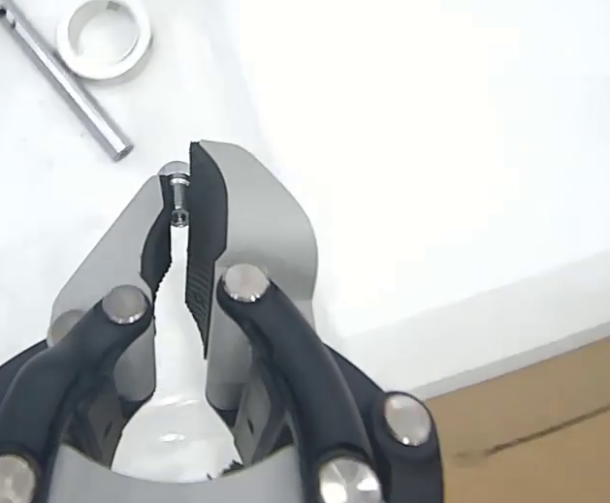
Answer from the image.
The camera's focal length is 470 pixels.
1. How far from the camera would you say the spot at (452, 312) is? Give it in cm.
roughly 26.3 centimeters
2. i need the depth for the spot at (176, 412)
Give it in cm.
roughly 23.9 centimeters
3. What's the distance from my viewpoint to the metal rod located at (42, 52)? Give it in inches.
roughly 8.3 inches
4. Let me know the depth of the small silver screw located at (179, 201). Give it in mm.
roughly 117 millimeters
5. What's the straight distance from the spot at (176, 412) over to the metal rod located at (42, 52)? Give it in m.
roughly 0.195 meters
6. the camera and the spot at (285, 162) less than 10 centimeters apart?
no
